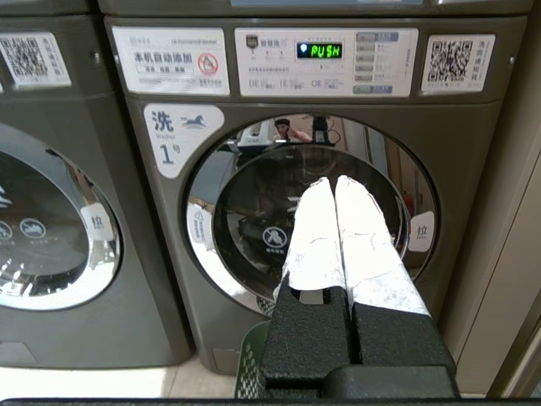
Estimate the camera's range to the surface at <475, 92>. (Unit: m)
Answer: approx. 0.565 metres
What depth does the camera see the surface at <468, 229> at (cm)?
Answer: approx. 79.6 centimetres
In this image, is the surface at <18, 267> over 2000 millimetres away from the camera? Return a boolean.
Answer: false
